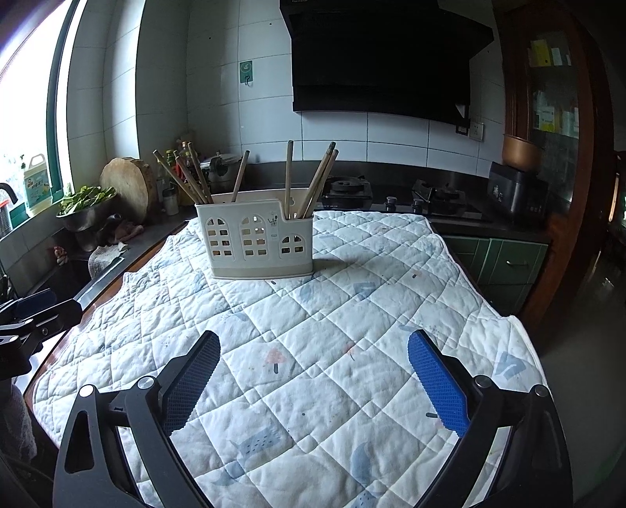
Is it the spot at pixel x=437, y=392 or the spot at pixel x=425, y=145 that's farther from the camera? The spot at pixel x=425, y=145.
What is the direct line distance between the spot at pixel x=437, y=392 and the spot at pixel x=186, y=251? 0.588 m.
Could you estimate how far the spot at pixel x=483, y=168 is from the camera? 1.046 m.
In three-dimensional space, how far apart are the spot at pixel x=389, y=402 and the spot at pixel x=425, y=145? 1.250 m.
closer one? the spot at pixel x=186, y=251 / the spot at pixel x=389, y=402 The spot at pixel x=389, y=402.
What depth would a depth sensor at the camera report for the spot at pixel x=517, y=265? 0.752 m.
